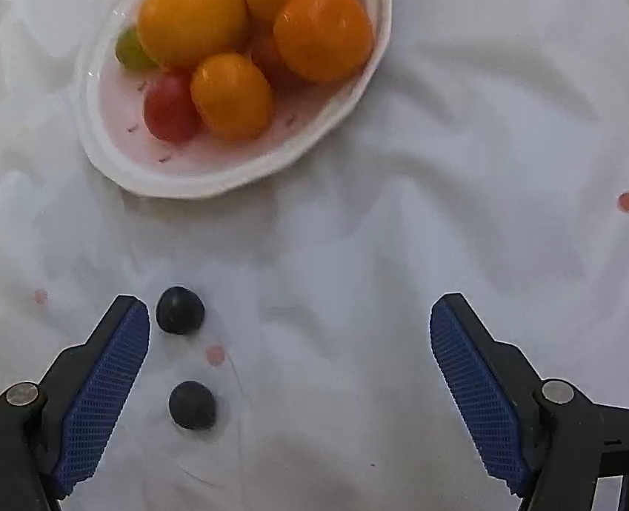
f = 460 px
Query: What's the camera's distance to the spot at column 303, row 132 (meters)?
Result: That's 0.197 m.
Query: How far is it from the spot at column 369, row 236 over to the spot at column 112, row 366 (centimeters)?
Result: I get 12.3 cm.
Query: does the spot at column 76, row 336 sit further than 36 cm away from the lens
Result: no
